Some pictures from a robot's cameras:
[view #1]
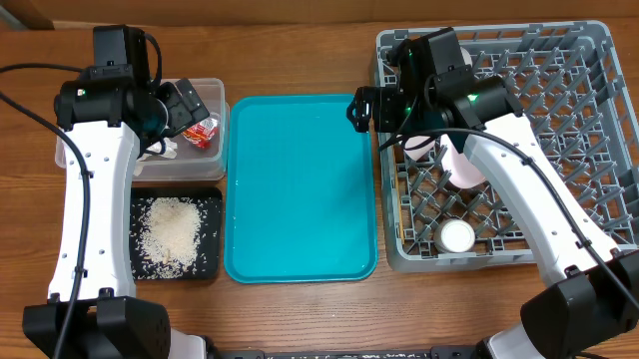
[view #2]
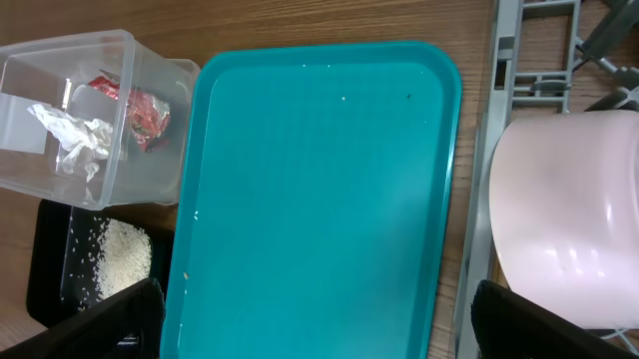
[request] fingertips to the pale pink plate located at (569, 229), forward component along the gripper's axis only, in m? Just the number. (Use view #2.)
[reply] 0.044
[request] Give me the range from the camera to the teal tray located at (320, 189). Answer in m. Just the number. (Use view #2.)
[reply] 0.330
